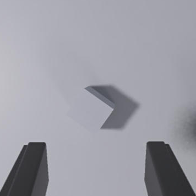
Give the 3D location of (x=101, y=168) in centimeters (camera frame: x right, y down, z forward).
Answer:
(0.2, 5.0, 23.1)

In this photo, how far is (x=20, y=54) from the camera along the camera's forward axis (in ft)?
0.752

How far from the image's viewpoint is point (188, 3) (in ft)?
0.693

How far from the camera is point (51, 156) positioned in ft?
0.770

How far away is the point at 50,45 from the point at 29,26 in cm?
1.9

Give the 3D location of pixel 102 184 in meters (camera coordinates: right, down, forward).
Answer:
(0.003, 0.062, 0.232)

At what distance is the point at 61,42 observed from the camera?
0.737 feet

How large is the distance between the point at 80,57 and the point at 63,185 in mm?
93

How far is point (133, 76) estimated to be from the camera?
0.221 metres

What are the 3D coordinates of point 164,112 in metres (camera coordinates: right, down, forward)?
(0.045, 0.010, 0.221)

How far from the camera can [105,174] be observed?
231 millimetres

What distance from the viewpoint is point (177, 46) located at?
0.706 feet

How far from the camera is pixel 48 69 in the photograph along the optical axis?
22.8 cm

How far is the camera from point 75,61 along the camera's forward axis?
0.225 m
